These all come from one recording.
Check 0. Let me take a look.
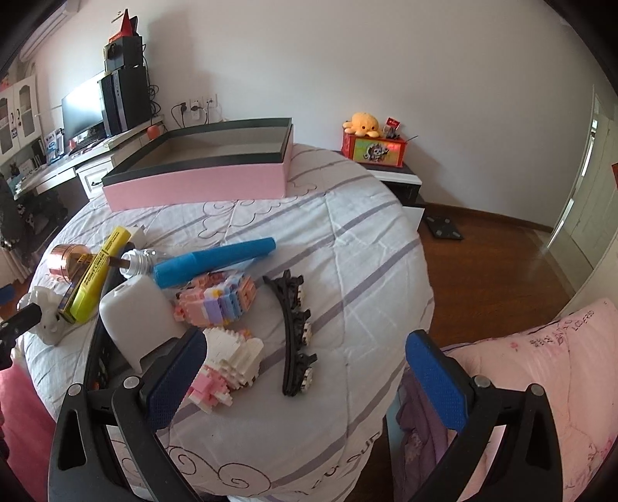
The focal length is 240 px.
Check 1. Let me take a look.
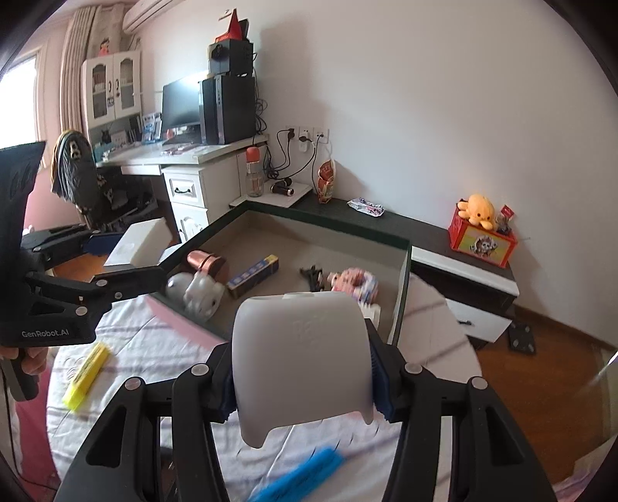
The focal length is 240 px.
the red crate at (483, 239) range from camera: 85.3cm
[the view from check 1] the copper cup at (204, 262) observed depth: 27.8cm
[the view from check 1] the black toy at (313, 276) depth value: 31.0cm
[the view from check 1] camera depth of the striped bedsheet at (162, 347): 22.9cm
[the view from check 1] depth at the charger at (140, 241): 13.9cm
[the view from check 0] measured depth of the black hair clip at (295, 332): 14.7cm
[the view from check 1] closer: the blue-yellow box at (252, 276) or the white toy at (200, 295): the white toy
